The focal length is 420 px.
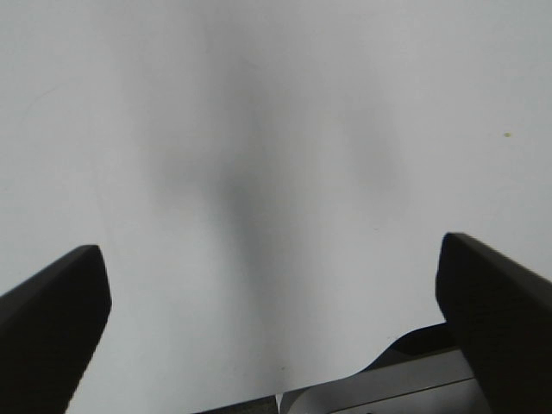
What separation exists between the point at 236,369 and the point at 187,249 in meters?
0.087

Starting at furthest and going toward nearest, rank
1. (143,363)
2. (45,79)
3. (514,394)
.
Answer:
1. (143,363)
2. (45,79)
3. (514,394)

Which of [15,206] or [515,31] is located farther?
[515,31]

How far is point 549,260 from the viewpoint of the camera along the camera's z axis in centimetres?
30.3

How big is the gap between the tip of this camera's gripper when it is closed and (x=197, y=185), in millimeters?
160

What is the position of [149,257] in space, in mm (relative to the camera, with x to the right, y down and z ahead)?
(-79, 44, 270)

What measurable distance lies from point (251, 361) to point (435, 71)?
0.742 ft

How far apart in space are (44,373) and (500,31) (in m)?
0.310

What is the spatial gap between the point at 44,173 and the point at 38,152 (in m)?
0.013

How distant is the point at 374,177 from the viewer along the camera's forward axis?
11.11 inches

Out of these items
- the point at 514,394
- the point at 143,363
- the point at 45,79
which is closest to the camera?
the point at 514,394

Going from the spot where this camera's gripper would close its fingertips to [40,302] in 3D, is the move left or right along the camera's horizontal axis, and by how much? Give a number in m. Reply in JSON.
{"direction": "left", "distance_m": 0.049}

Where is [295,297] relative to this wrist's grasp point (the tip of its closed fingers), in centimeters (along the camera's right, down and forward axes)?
(1.4, 4.1, 16.3)

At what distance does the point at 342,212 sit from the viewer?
28.2 cm

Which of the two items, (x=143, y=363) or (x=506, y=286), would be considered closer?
(x=506, y=286)

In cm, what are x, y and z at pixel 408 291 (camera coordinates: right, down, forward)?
(9.1, 7.0, 29.2)

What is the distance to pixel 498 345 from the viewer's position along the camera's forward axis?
3.78 inches

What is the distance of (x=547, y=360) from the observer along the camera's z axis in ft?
0.261

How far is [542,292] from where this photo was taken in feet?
0.284

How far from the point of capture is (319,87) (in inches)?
10.73

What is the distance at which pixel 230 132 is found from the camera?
0.269 metres

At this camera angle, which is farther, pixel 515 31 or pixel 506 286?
pixel 515 31

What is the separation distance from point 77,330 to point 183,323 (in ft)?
0.593

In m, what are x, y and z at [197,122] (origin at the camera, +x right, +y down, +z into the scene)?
(-0.048, -0.041, 0.266)

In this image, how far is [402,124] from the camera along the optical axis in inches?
11.06

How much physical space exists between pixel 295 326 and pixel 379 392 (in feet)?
0.238

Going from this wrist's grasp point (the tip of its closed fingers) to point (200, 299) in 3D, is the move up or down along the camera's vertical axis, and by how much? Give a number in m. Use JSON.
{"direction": "down", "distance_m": 0.041}
